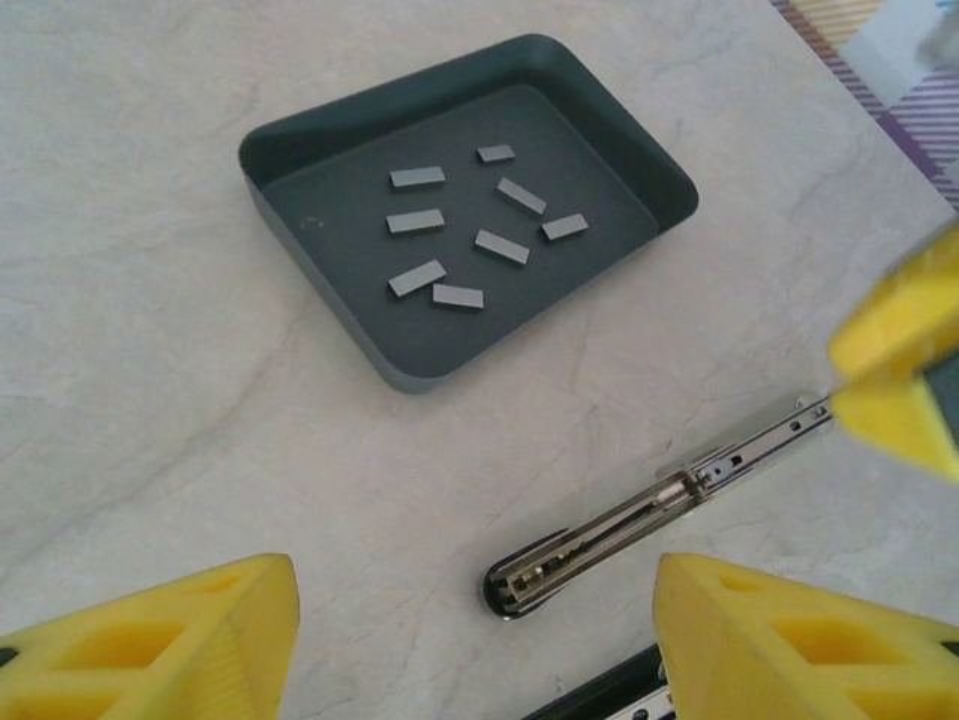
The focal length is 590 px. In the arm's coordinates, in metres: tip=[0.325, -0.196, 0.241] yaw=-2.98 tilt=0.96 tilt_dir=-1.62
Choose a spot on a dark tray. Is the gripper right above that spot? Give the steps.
Dark tray: pixel (318, 165)
Going straight down, the gripper lands at: (348, 637)
Error right in the image ≈ -0.044 m
Error up in the image ≈ 0.281 m
Image right, in the arm's axes = (cos(yaw), sin(yaw)) = (cos(-2.98), sin(-2.98)) = (-0.987, -0.161)
Image up, in the arm's axes = (-sin(yaw), cos(yaw)) = (0.161, -0.987)
Move = error right × image right + error up × image up = -0.044 × (-0.987, -0.161) + 0.281 × (0.161, -0.987) = (0.089, -0.270) m
Goal = tip + move = (0.325, -0.196) + (0.089, -0.270) = (0.414, -0.466) m
Length of the move = √(0.089² + (-0.270)²) = 0.284 m
Lined up (within 0.02 m)? 0.284 ≥ 0.02, so no
